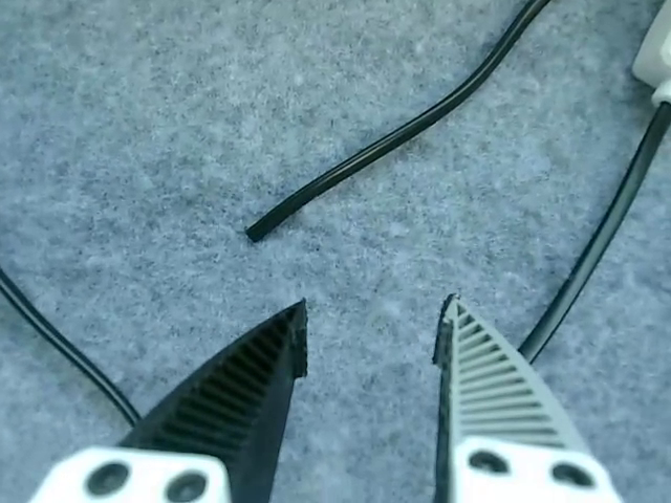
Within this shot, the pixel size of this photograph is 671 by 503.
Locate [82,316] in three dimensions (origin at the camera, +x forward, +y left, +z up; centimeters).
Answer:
(14.0, 7.5, -1.9)

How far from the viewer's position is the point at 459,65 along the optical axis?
0.152m

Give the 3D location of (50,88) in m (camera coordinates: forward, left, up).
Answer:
(0.147, 0.088, 0.051)

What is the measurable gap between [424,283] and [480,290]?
0.017 meters

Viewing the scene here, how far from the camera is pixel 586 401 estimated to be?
0.466 feet

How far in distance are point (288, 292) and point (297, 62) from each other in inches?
2.86

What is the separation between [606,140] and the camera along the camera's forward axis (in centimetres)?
15.0

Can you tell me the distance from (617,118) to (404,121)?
6.8 cm

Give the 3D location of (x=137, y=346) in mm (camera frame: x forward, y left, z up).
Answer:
(140, 58, -27)

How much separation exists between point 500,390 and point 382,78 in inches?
4.01

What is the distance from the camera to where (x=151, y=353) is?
140mm

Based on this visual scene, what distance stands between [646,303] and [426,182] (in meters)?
0.077

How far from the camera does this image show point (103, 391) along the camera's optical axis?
13.6 cm

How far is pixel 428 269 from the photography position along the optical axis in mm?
145

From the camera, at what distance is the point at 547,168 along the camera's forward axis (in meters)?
0.149

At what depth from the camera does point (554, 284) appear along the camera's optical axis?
146 millimetres

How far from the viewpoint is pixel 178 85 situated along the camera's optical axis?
14.8cm

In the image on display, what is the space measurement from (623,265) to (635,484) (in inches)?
2.57
